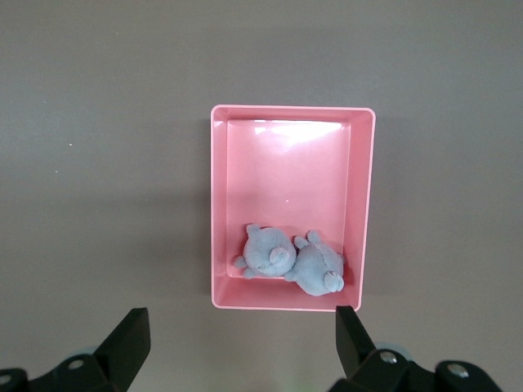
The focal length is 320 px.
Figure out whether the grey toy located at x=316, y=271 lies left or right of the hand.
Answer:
Right
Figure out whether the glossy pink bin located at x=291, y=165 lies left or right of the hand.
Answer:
Right
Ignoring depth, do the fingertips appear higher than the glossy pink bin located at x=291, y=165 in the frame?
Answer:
No
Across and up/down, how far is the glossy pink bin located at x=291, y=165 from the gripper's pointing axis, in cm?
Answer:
Right by 6.5 cm, up by 6.9 cm
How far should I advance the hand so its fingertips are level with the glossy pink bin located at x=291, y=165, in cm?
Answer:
Roughly 41.6 cm
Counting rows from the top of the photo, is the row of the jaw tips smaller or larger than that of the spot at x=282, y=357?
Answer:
Smaller
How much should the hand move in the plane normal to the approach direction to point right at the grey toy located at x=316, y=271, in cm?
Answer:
Right by 10.3 cm, down by 10.6 cm
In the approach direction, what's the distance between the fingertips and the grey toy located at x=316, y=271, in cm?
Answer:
Roughly 35.3 cm
